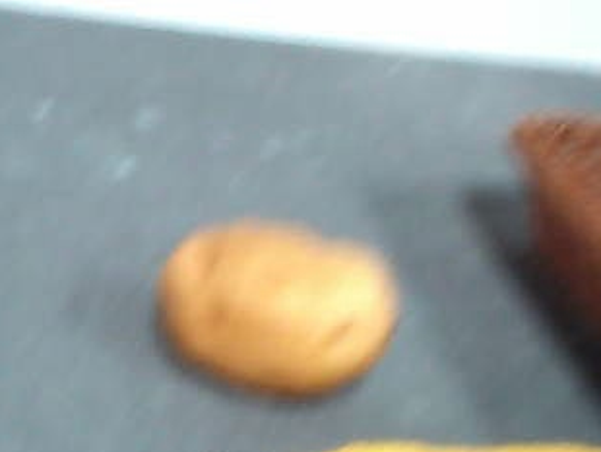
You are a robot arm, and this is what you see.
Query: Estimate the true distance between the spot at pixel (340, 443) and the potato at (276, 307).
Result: Roughly 2.4 in
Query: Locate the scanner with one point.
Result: Can't see any scanner
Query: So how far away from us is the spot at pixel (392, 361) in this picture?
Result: Roughly 15.4 in
